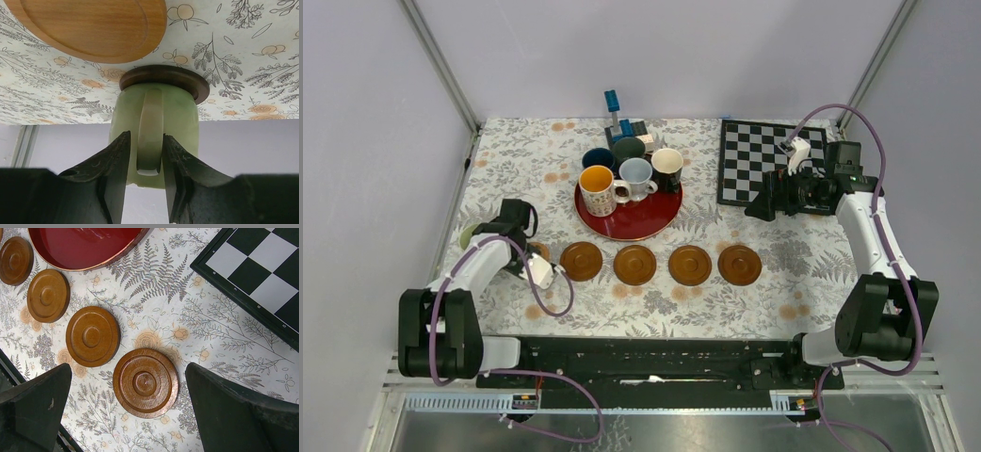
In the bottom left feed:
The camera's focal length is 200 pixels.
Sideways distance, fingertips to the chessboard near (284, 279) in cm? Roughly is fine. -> Right: 18 cm
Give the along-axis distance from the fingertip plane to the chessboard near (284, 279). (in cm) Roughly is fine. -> 13 cm
